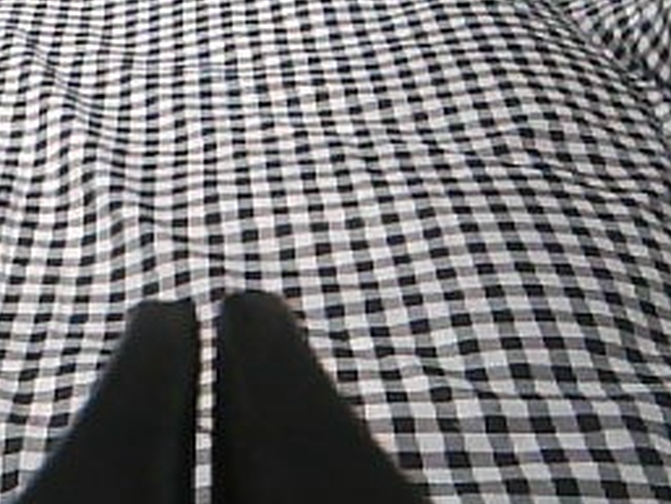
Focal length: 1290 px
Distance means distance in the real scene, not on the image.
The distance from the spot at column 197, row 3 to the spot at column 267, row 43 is 112 mm.
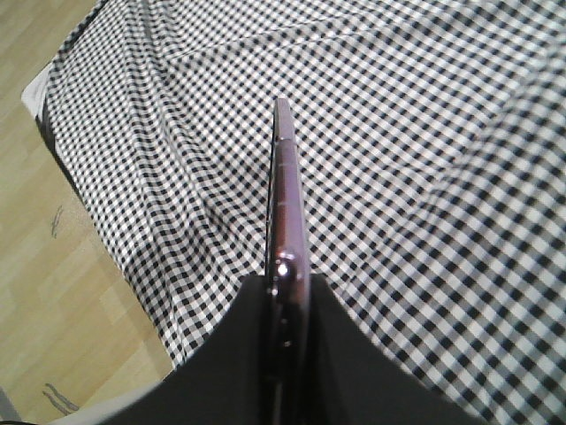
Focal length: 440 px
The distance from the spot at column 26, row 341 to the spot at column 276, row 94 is 1340 mm.
